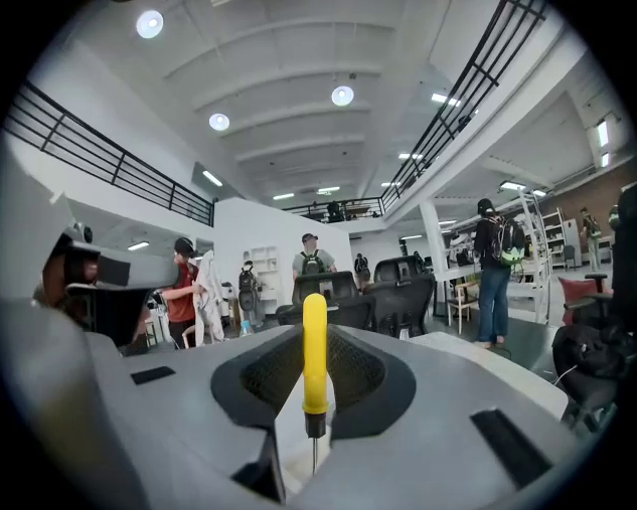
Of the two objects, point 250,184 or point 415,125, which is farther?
point 250,184

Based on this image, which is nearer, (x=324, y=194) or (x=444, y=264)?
(x=444, y=264)

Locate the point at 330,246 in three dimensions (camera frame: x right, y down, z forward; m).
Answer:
(0.291, -0.194, 3.632)

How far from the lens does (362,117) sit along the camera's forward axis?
387.5 cm

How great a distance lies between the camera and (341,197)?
27.091ft

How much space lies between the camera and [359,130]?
4394mm

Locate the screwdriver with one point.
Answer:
(313, 346)

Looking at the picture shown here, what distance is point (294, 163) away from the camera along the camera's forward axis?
224.44 inches

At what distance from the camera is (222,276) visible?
364.7cm

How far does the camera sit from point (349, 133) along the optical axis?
4521 millimetres

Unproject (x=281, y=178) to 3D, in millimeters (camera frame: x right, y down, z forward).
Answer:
(-1724, -3536, 6462)

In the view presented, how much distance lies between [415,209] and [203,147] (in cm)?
634.1

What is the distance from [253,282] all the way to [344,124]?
5582 mm

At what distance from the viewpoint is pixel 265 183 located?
658.9cm

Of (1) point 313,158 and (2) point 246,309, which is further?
(1) point 313,158

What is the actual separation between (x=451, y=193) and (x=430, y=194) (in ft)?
3.860

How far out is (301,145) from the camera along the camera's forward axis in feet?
16.007

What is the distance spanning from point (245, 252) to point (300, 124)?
14.571 feet
